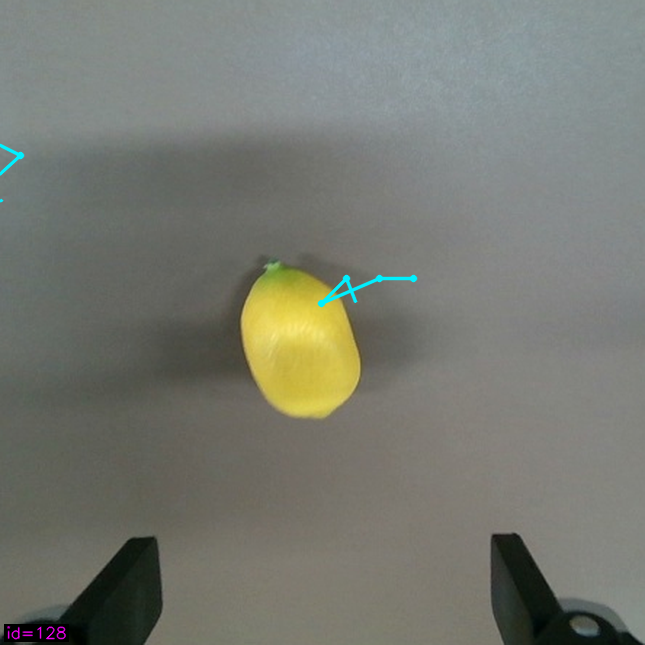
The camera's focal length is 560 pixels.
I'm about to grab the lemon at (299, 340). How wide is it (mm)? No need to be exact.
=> About 60 mm
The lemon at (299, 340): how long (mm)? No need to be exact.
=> About 90 mm
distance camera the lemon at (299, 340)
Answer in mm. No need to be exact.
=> About 295 mm
